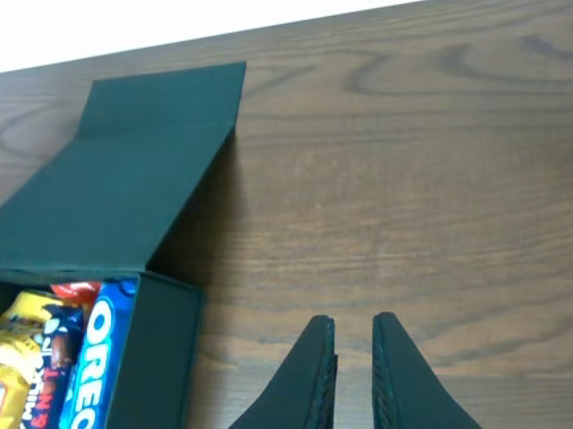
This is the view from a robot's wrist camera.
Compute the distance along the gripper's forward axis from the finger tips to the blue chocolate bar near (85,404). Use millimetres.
121 mm from the fingertips.
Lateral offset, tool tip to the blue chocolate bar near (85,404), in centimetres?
17.2 cm left.
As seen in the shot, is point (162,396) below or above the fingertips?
In the shot, point (162,396) is below the fingertips.
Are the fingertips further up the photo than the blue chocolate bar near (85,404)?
Yes.
